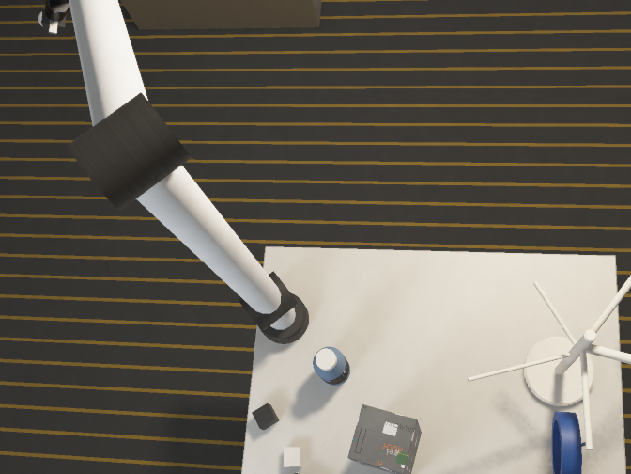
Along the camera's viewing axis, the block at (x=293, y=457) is 115.1 centimetres out.
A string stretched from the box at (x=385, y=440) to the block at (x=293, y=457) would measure 23.8 centimetres.
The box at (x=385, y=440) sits 96.1 centimetres from the camera.
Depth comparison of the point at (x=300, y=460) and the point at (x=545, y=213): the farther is the point at (x=545, y=213).
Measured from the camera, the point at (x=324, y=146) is 207.6 centimetres away.
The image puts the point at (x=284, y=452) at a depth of 115.5 centimetres.
